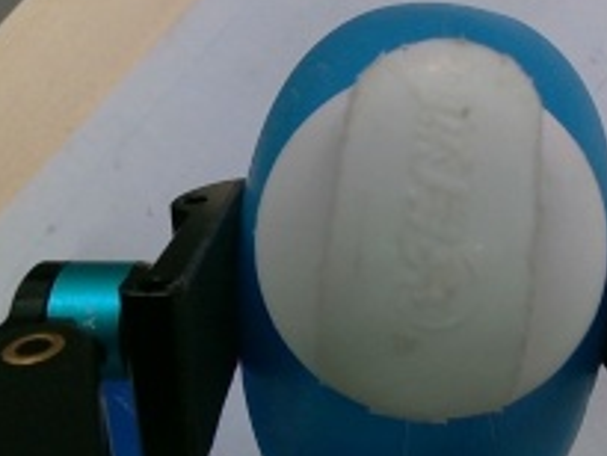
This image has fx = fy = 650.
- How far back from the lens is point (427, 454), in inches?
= 3.5
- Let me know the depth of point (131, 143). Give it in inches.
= 14.8
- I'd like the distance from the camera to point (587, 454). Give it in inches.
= 13.0
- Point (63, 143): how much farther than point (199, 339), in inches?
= 11.8
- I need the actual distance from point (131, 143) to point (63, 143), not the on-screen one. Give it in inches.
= 1.6
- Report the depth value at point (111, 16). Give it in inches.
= 15.8
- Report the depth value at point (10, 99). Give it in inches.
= 16.2
